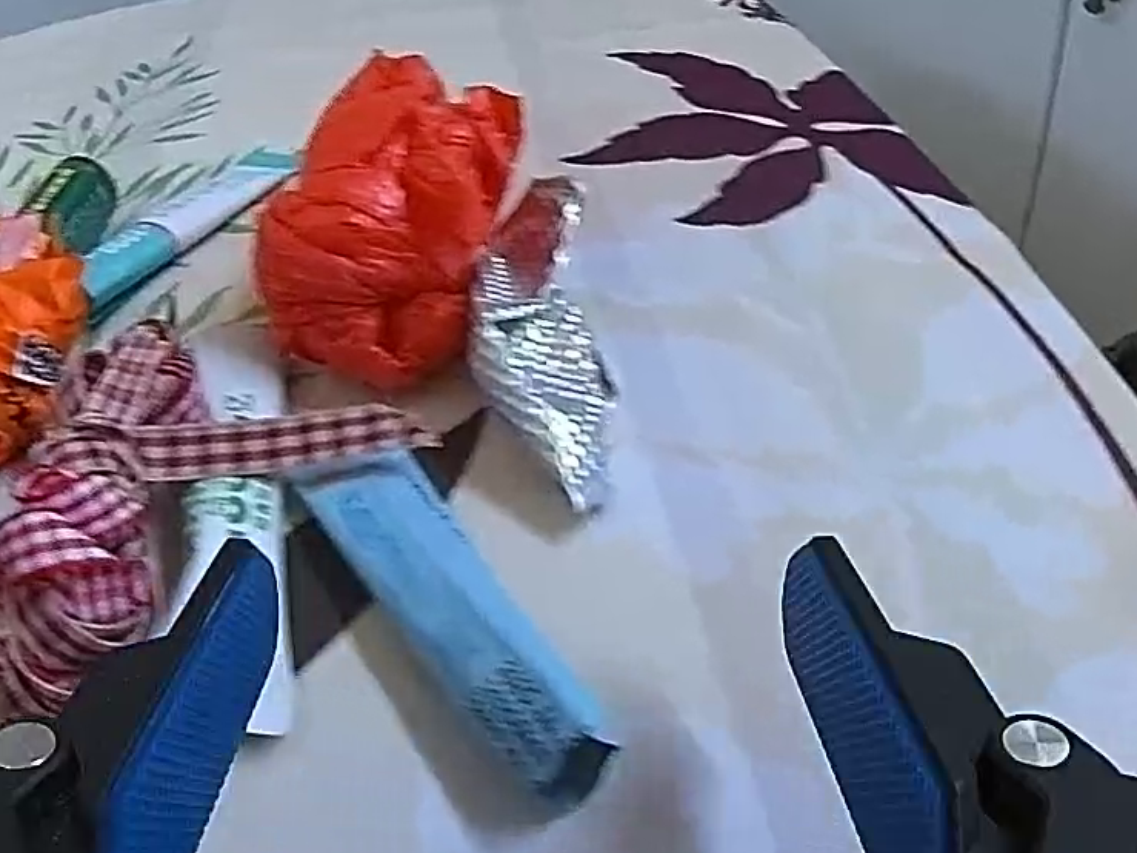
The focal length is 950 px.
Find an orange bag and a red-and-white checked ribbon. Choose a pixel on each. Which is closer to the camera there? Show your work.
Orange bag: pixel (371, 245), depth ≈ 18.1 cm
Red-and-white checked ribbon: pixel (54, 585), depth ≈ 12.5 cm
Depths: 12.5 < 18.1
Closer to the camera: red-and-white checked ribbon
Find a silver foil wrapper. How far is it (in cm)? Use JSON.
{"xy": [542, 376], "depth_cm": 17.5}
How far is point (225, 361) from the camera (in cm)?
18.8
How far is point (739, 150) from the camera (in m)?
0.263
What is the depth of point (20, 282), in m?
0.179
